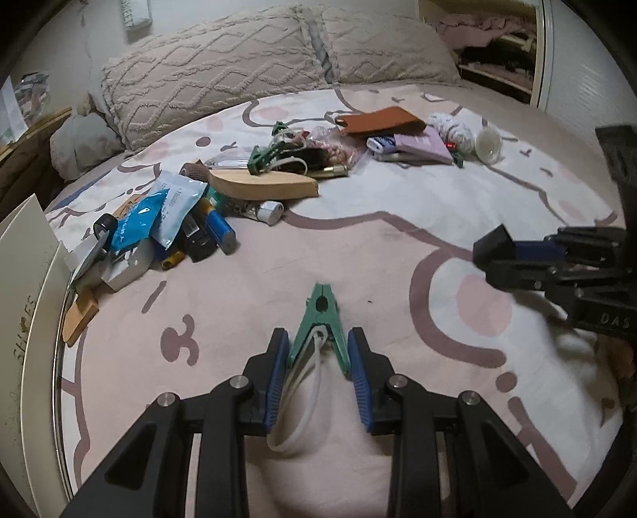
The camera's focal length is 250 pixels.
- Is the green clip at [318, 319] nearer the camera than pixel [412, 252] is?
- Yes.
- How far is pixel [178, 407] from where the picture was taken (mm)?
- 63 mm.
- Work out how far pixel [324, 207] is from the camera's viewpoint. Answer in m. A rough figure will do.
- 0.19 m.
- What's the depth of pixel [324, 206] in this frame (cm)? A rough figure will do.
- 19 cm.
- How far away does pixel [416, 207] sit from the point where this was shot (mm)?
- 178 mm.
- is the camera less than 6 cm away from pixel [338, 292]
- No.
